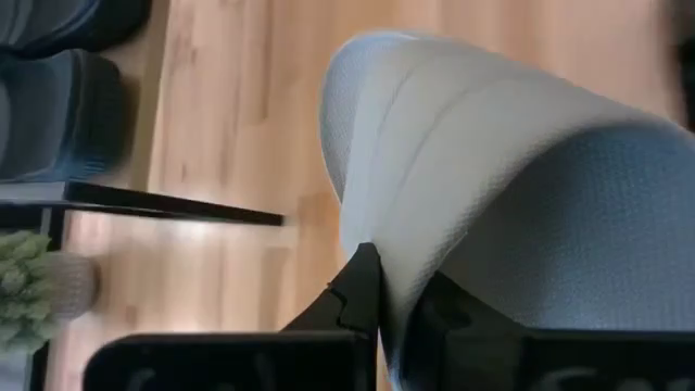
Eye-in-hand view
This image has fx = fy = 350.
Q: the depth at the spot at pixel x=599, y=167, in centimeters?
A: The spot at pixel x=599, y=167 sits about 10.8 cm away.
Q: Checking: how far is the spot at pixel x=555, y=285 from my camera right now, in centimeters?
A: The camera is 12.6 cm from the spot at pixel x=555, y=285.
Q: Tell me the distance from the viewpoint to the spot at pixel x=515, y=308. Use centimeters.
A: That's 12.8 cm.
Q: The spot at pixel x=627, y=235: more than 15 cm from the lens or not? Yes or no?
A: no
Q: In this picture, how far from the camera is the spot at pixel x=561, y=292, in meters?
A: Its depth is about 0.125 m.
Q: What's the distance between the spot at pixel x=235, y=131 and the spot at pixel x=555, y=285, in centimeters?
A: Estimated: 36.8 cm.
